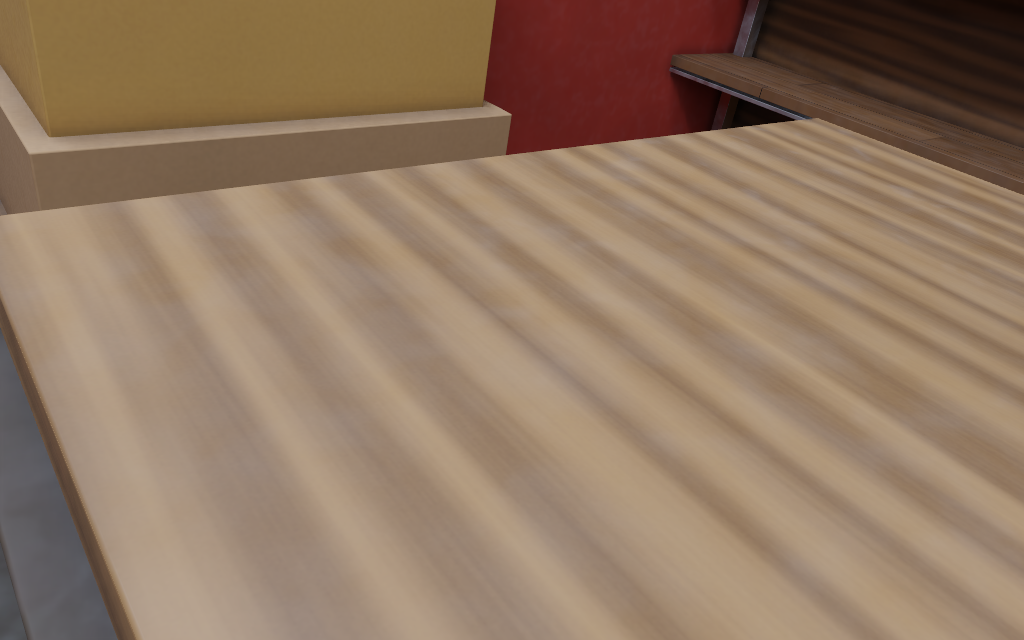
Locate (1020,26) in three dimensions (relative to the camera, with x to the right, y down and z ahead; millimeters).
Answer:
(1278, -737, 1919)

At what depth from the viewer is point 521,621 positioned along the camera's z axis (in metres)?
0.224

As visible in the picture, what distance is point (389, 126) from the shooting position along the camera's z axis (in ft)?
2.557

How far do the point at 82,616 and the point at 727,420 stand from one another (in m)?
0.249

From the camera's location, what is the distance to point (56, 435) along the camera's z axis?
0.856ft

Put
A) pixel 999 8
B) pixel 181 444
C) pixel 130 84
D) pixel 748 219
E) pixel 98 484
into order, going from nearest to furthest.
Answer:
pixel 98 484 < pixel 181 444 < pixel 748 219 < pixel 130 84 < pixel 999 8

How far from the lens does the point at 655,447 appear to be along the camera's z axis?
11.89 inches

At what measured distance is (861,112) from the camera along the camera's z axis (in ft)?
6.632

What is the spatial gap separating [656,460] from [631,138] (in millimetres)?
2210

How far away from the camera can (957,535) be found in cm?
28.4

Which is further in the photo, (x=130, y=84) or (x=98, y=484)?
(x=130, y=84)

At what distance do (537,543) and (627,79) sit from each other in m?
2.172

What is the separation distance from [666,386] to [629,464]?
60 mm

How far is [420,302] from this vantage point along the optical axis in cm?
37.0

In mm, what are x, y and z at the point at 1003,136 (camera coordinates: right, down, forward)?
(1288, -481, 2002)

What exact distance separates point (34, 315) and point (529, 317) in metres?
0.214

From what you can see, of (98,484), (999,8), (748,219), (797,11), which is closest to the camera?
(98,484)

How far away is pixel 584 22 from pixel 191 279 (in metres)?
1.886

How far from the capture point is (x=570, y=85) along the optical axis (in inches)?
83.56

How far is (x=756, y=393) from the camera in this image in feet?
1.133

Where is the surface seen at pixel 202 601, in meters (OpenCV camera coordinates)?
(-0.087, 0.079, 0.214)

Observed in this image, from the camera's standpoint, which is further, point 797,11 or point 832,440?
point 797,11
